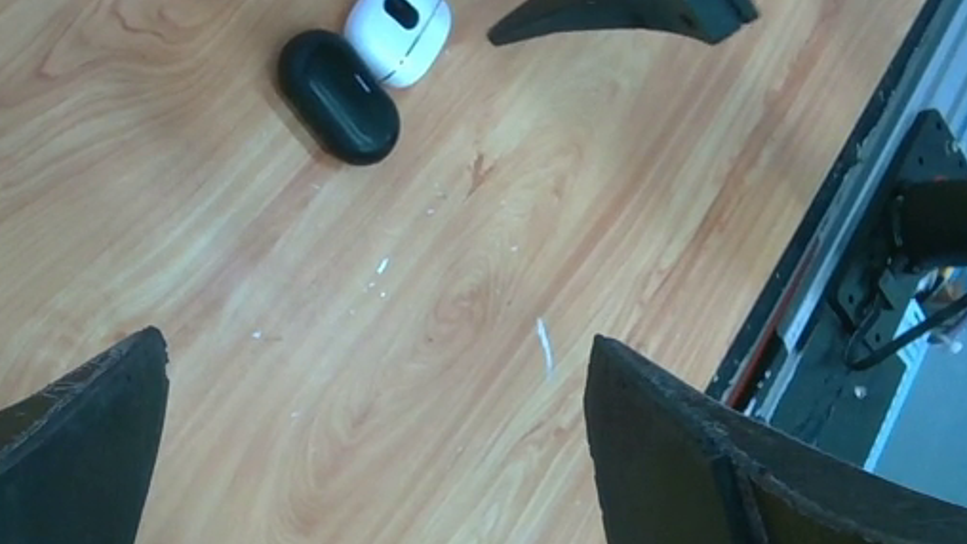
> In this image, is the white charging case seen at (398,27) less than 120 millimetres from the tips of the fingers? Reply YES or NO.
NO.
